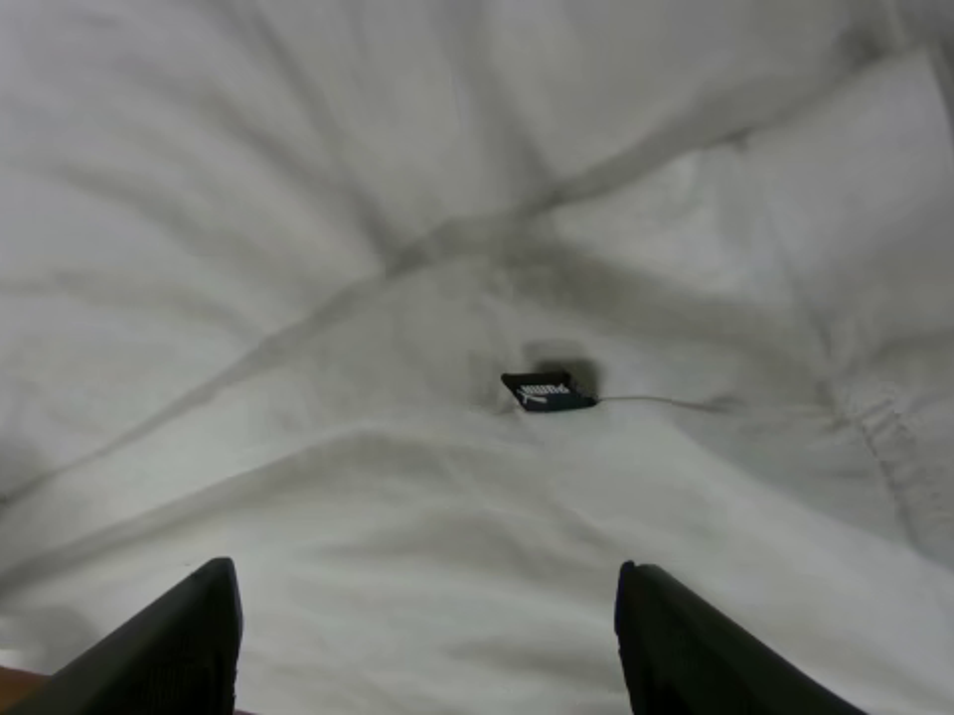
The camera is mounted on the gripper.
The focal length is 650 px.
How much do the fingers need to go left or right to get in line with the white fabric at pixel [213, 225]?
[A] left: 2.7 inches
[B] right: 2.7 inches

A

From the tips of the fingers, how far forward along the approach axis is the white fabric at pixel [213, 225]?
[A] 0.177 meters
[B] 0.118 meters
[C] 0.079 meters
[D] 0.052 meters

B

